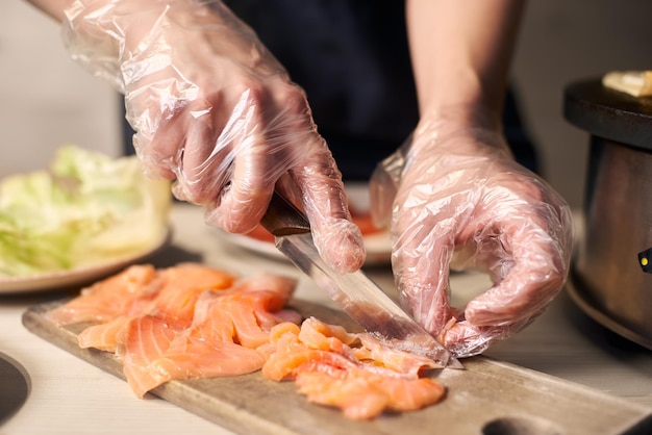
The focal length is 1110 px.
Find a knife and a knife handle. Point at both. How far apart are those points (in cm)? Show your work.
Knife: at (350, 287), depth ≈ 72.2 cm
Knife handle: at (284, 218), depth ≈ 72.2 cm
Offset in the image plane ≈ 6.2 cm
Depth offset = 72.2 − 72.2 = 0.0 cm
Distance = √(offset in the image plane² + depth offset²) = √(6.2² + 0.0²) = 6.2 cm
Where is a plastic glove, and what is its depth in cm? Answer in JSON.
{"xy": [471, 232], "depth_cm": 72.1}
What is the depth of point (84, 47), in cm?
78.0
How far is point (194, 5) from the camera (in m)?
0.753
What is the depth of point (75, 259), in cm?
90.9
